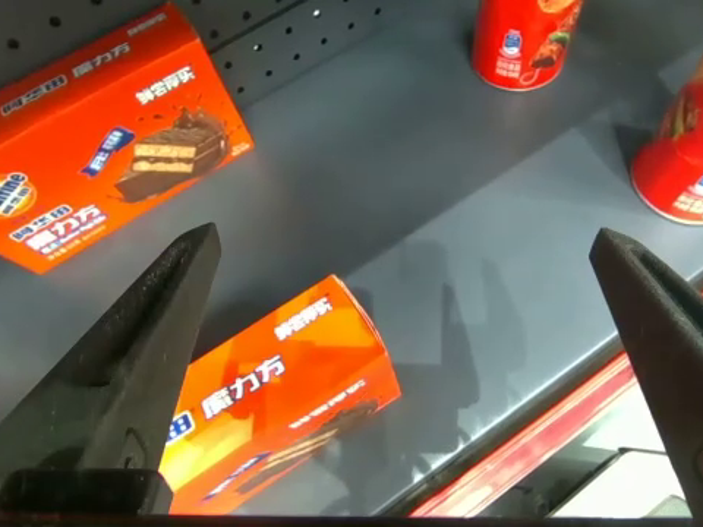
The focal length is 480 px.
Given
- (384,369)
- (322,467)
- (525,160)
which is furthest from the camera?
(525,160)

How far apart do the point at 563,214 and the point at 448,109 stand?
0.364ft

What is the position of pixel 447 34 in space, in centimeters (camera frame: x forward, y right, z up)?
(37.2, 7.4, 17.7)

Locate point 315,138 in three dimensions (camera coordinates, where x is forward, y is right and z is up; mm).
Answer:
(349, -26, 90)

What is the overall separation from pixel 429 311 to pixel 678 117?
167 millimetres

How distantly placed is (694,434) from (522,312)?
19.7 cm

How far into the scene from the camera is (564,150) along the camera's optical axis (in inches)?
12.51

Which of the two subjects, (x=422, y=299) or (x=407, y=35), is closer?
(x=422, y=299)

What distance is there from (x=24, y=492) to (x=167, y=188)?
300 mm

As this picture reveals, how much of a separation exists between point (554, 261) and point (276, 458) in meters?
0.19

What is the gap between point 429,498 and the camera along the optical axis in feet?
0.80

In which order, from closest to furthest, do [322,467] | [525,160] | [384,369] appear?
[384,369] < [322,467] < [525,160]

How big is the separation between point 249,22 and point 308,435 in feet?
0.87

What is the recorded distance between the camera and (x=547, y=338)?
269 mm

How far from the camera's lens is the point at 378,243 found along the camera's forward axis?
0.31 m

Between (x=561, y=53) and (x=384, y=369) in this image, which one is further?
(x=561, y=53)

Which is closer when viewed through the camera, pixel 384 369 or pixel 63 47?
pixel 384 369

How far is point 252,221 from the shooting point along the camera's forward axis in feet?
1.07

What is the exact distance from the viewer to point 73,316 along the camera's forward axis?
0.32 metres

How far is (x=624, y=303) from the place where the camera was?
106 millimetres

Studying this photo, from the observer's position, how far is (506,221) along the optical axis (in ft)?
0.99

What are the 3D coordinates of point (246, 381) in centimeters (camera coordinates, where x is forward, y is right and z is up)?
(17.7, -3.8, -4.3)

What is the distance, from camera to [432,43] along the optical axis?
0.37 metres
